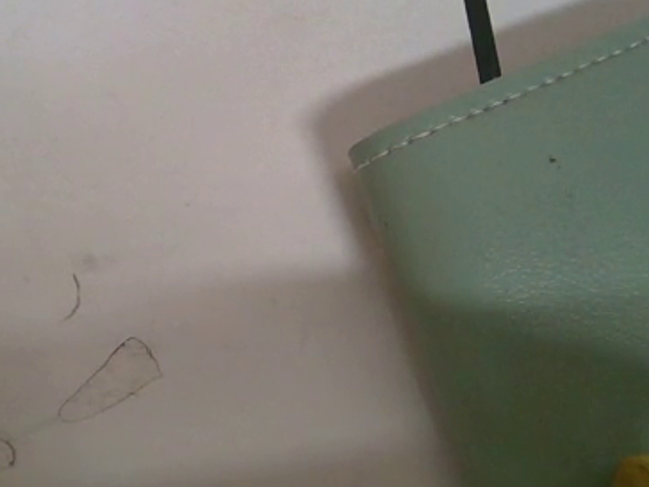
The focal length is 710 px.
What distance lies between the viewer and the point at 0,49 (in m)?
0.102

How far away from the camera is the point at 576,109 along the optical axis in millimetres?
104

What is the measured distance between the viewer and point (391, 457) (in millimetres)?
105

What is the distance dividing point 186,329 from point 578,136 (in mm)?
62

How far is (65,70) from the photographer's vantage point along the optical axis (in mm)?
103

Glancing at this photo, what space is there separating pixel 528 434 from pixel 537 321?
0.59 inches

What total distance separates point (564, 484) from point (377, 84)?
6.4 centimetres

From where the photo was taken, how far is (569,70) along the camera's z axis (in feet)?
0.344

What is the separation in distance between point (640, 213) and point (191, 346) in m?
0.066

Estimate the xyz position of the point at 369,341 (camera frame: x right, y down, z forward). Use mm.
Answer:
(7, 15, 107)

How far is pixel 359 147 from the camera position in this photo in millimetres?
103

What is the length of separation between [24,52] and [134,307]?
4.2cm

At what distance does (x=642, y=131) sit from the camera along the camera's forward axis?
105mm

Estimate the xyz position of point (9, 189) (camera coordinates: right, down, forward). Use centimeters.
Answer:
(-4.6, -0.8, 9.9)

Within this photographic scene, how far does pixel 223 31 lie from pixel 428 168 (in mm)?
39

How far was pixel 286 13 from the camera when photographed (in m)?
0.112

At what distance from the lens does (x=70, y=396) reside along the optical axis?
0.316ft

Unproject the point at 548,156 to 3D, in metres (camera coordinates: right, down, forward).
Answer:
(0.031, -0.012, 0.102)
